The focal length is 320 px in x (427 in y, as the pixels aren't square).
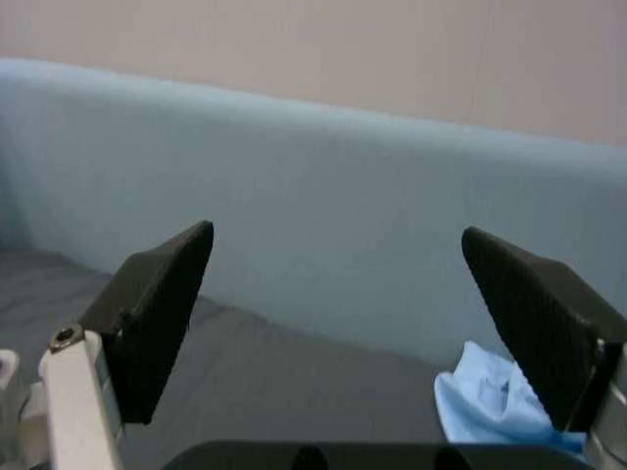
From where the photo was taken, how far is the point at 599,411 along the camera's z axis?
3.08 inches

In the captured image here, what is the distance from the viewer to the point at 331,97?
0.666 metres

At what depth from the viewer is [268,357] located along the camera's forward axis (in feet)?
2.084

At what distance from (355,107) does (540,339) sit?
0.612 meters

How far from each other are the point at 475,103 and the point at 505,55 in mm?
79

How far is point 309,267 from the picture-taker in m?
0.698

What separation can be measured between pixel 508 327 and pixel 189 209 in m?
0.725

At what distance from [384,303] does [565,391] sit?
0.609 m

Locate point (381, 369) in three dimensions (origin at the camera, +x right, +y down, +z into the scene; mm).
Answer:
(144, 203, 647)

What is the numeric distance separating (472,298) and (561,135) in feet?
0.922

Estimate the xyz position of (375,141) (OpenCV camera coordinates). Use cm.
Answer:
(12.5, -13.7, 61.2)

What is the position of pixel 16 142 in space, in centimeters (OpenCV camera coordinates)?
(-75.0, -18.0, 80.4)

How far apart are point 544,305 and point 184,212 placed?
0.749 m

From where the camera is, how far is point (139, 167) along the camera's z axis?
74.9 centimetres

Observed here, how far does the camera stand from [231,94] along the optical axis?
0.670 meters

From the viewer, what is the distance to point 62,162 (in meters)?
0.795

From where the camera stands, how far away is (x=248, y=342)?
0.662 m

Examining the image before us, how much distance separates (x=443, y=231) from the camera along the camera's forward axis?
0.618 m
